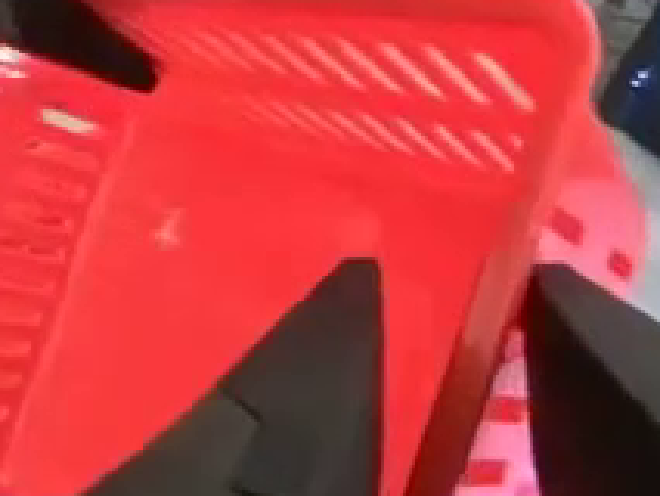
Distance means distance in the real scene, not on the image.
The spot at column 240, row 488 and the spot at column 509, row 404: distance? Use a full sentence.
The Euclidean distance from the spot at column 240, row 488 to the spot at column 509, row 404 measures 5.5 cm.
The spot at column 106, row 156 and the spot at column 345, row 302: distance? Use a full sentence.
The Euclidean distance from the spot at column 106, row 156 to the spot at column 345, row 302 measures 14.8 cm.
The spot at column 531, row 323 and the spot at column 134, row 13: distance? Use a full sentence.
The Euclidean distance from the spot at column 531, row 323 to the spot at column 134, row 13 measures 10.1 cm.
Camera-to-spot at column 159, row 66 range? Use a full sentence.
From the look of it, the spot at column 159, row 66 is 20.0 cm from the camera.
